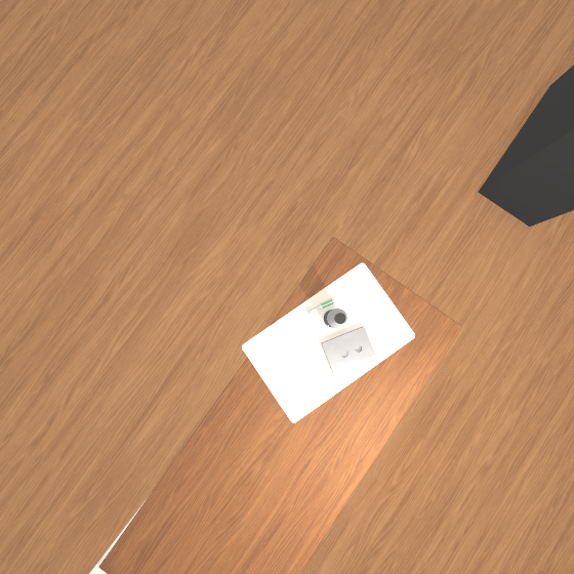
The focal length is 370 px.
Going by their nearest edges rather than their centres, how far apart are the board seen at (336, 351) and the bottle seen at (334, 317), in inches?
Approximately 1.2 inches
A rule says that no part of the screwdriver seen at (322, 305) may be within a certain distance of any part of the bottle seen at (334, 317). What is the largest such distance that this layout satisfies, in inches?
Approximately 0.5 inches
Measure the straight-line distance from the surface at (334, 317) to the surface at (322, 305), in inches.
Approximately 6.2 inches
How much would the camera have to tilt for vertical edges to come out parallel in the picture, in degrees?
Approximately 85 degrees
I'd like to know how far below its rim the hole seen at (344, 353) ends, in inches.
Approximately 0.2 inches
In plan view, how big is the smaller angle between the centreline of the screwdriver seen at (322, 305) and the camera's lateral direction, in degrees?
Approximately 24 degrees
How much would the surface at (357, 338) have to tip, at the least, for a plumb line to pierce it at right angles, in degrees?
Approximately 0 degrees
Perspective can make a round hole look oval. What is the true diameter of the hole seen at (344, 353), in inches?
Approximately 0.9 inches
